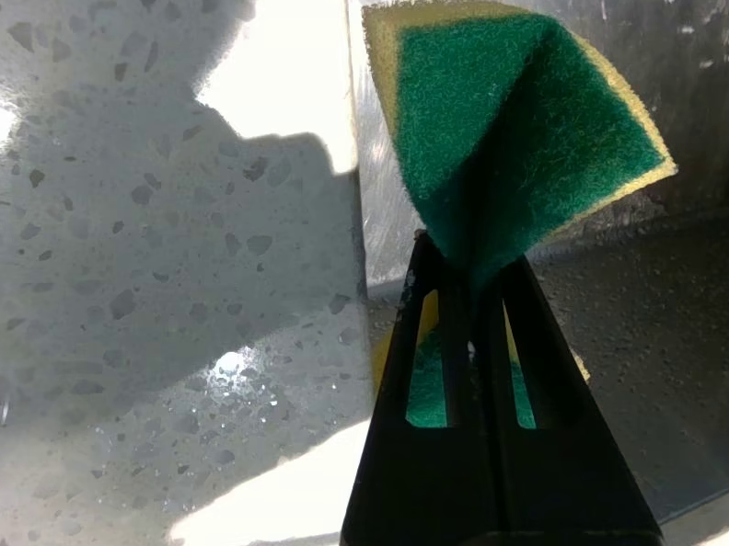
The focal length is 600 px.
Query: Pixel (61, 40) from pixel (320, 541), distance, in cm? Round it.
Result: 11
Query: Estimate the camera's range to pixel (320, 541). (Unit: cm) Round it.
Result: 14
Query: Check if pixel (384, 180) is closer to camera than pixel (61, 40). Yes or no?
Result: No.
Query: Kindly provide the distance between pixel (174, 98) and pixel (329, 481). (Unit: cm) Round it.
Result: 8
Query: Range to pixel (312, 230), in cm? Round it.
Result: 10
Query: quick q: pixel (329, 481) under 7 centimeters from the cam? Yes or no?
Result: No.
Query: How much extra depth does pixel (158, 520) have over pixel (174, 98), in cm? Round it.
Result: 3
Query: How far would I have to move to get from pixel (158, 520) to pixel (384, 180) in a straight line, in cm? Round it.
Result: 25
